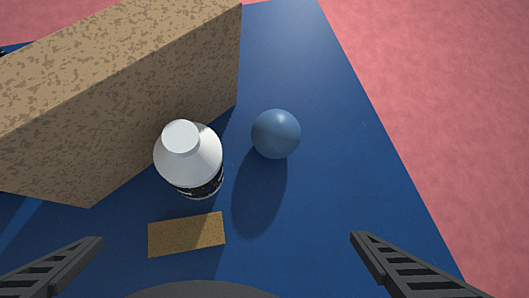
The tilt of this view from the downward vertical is 20°.
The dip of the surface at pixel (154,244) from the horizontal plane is 0°.
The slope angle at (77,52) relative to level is 0°.
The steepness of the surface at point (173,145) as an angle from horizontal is 0°.
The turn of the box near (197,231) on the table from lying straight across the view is 10°.
